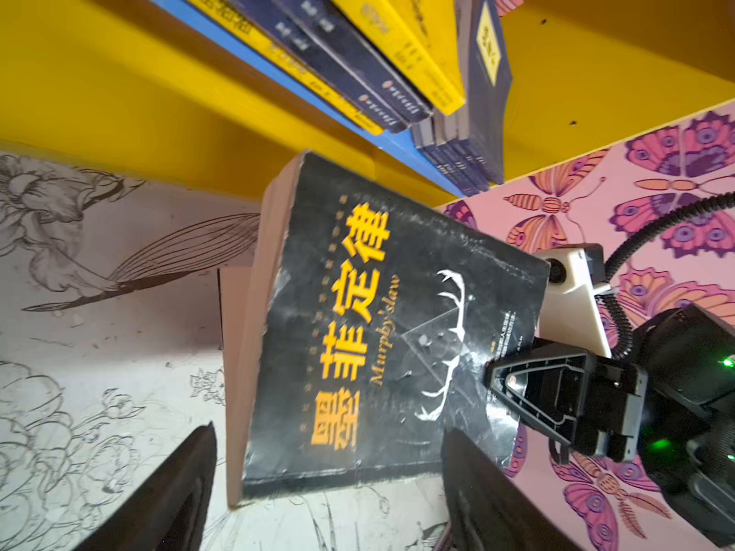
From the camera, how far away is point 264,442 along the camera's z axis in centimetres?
12.6

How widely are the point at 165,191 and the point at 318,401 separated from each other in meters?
0.192

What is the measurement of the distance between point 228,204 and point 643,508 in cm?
84.1

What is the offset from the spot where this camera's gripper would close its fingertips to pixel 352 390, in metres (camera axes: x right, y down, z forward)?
(0.005, 0.005, 0.060)

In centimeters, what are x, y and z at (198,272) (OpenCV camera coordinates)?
(-13.6, -0.2, 23.0)

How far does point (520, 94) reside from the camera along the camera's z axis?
1.373 feet

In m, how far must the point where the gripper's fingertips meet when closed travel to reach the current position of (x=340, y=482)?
0.072

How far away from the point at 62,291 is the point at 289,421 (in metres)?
0.152

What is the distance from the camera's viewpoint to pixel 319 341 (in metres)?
0.141

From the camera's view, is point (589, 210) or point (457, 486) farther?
point (589, 210)

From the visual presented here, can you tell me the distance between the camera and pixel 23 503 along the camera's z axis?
0.426ft

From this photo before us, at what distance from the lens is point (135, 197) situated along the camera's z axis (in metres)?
0.200

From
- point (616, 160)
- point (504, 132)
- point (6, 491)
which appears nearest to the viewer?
point (6, 491)

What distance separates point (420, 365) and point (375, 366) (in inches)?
1.35

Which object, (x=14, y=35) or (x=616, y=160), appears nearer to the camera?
(x=14, y=35)

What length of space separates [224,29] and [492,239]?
186 mm

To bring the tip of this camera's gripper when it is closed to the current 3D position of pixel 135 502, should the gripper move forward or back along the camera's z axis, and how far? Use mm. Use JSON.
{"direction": "back", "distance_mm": 34}

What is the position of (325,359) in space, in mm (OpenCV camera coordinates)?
(-21, 37, 144)

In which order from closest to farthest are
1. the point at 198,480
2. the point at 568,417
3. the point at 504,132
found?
1. the point at 198,480
2. the point at 568,417
3. the point at 504,132

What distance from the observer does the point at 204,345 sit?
0.223 metres

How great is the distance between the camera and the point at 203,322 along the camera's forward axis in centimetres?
22.6

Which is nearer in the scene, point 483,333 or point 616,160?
point 483,333

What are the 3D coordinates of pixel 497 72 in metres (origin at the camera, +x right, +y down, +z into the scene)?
(0.141, -0.211, 0.360)

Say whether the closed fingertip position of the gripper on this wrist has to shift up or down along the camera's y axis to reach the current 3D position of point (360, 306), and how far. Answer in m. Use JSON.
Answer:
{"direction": "up", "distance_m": 0.035}

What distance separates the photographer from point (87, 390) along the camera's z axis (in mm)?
158

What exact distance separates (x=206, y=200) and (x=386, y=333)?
191 millimetres

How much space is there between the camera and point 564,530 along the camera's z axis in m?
0.681
